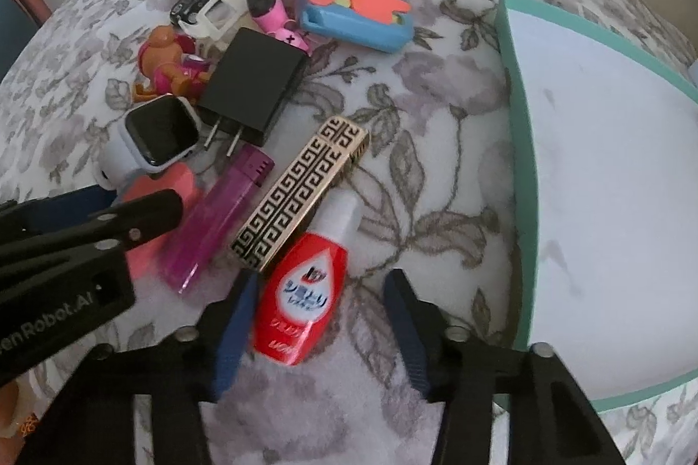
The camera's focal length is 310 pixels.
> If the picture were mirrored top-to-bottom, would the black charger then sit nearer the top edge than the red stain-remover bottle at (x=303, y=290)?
No.
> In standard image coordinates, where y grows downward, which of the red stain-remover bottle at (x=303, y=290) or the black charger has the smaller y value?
The black charger.
